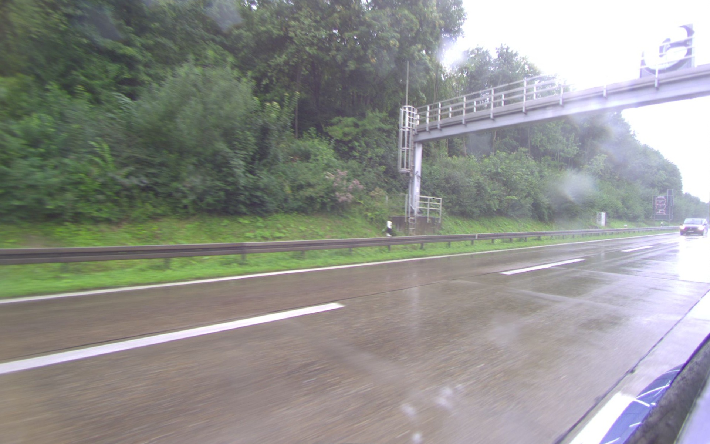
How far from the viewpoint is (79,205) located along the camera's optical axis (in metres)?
11.5

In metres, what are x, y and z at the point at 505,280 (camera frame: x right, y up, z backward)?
(3.68, -1.42, -8.69)

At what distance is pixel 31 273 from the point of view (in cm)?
909

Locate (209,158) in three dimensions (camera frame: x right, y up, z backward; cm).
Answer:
(-586, 236, -1527)

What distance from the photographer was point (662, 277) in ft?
31.0

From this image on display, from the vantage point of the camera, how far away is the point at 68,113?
40.5ft

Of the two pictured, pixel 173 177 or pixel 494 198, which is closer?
pixel 173 177

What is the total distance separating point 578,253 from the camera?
15689 millimetres

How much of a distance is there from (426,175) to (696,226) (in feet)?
119

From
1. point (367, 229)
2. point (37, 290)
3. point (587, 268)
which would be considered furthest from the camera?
point (367, 229)

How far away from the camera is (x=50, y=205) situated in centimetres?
1054

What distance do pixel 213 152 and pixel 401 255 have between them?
8.36m

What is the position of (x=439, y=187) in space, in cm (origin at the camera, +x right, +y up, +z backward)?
(610, 204, -2518)

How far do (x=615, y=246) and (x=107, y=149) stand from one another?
23851mm

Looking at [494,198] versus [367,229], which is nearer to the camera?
[367,229]

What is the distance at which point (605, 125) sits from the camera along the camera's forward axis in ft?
199

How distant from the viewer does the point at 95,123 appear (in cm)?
1463

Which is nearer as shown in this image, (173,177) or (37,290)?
(37,290)

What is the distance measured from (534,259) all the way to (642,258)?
15.5ft

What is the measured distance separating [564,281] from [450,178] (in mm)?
17451

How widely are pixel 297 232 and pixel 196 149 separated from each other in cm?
509

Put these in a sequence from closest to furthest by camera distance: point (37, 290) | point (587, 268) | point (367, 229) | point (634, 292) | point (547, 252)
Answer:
point (37, 290)
point (634, 292)
point (587, 268)
point (547, 252)
point (367, 229)

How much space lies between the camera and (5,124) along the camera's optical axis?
37.5 feet
